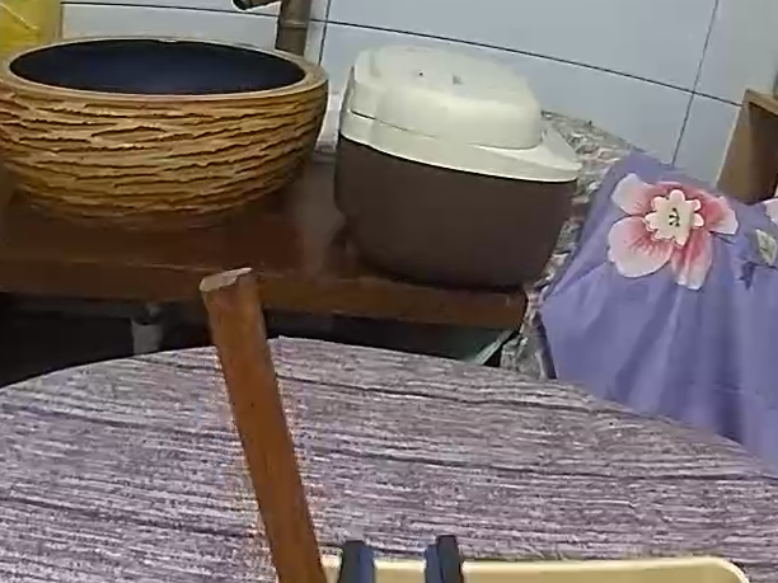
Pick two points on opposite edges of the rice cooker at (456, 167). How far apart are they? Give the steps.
Actual size: about 22.0 cm
Opposite edges: (336, 160), (578, 176)
Apparent size = sqrt((578 - 336)^2 + (176 - 160)^2) = 243 px
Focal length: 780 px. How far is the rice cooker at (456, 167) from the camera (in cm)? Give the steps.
Distance = focal length * actual size / apparent size = 780 * 22.0 / 243 = 70.6 cm
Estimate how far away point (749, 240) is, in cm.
75.8
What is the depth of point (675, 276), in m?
0.737
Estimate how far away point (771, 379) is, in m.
0.790
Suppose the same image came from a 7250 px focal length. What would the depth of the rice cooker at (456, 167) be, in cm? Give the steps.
Distance = focal length * actual size / apparent size = 7250 * 22.0 / 243 = 656.4 cm
